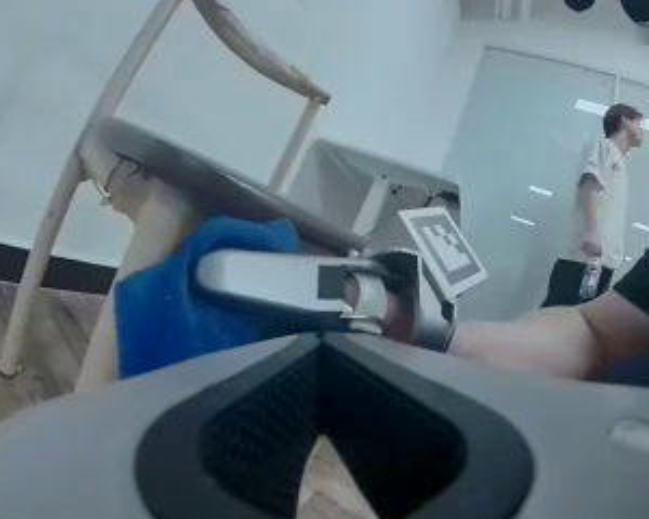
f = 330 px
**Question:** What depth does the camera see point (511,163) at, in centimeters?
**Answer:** about 206.1 cm

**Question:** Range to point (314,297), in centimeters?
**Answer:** about 18.3 cm

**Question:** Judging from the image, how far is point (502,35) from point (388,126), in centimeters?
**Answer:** about 154.5 cm

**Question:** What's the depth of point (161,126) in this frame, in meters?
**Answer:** about 0.714 m

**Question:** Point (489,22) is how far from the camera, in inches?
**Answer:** about 82.9 in

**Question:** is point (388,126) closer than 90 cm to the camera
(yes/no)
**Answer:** no

